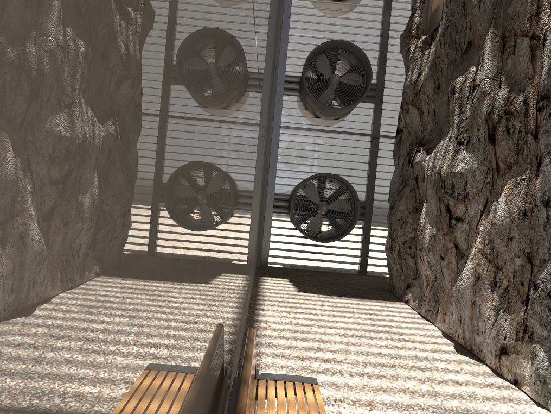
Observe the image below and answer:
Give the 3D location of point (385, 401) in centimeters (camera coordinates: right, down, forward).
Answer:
(97, 172, 427)

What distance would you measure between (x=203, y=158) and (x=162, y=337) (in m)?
0.41

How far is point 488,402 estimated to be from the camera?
14.6 feet

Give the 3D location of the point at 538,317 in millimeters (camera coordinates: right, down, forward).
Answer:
(2579, 1083, 4722)

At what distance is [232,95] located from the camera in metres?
1.57

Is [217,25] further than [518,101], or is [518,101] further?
[518,101]

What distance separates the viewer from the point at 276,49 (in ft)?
37.4

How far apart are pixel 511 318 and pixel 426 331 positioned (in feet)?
6.42

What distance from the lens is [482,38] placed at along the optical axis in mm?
6649

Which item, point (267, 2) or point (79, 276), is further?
point (267, 2)

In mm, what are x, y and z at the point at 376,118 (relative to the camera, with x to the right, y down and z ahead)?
(2599, -2277, 12362)

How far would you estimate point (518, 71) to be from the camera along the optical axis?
18.4ft

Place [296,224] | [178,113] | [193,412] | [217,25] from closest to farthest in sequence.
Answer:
[178,113]
[217,25]
[193,412]
[296,224]

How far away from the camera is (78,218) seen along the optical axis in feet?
1.24

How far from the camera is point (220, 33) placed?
1133mm

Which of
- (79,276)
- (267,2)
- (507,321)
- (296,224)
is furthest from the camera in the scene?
(296,224)

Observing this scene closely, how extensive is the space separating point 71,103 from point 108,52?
9cm

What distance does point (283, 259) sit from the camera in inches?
492

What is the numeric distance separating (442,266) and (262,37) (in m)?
5.14

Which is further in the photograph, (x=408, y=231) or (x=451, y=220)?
(x=408, y=231)

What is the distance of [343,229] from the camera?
11.4m

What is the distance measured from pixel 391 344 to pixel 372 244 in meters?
6.53

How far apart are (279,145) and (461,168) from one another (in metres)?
6.43
